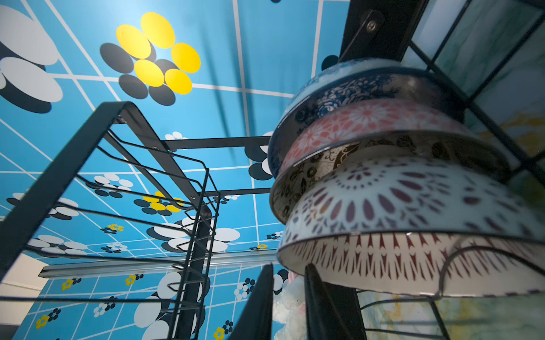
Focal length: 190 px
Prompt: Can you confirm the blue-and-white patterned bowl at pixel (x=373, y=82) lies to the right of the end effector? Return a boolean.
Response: True

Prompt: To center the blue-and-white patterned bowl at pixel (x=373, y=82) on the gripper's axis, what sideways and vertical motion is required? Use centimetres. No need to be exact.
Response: Right by 4 cm; up by 8 cm.

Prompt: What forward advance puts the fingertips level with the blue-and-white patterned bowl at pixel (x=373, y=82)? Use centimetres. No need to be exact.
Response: 3 cm.

